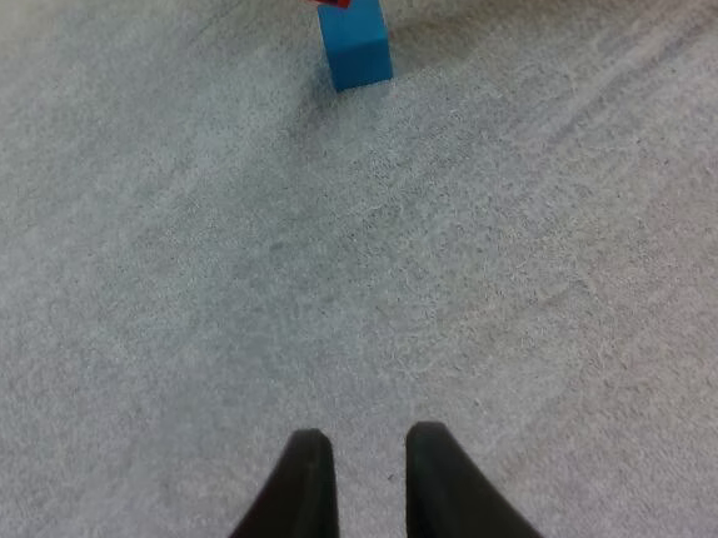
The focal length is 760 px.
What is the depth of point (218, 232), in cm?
47.6
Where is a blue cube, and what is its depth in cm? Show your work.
Pixel: (355, 31)
Opposite edges: (325, 48), (387, 34)
Apparent span = √((387 - 325)² + (48 - 34)²) = 64 px
Physical span ≈ 3.9 cm
Depth = focal length · physical span / apparent span = 760 · 3.9 / 64 = 46.3 cm
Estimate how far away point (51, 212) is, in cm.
50.8
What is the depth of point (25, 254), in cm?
49.7
